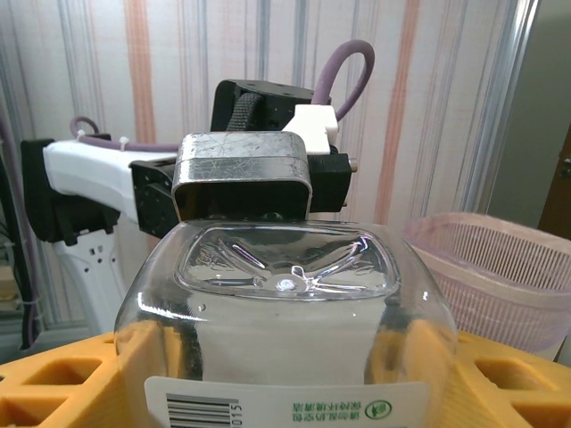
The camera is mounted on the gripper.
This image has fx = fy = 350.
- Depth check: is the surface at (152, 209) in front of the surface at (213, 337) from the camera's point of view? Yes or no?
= no
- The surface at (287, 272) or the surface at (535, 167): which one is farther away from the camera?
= surface at (535, 167)
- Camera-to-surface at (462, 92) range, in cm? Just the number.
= 78.3
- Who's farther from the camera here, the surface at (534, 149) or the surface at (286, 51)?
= surface at (534, 149)
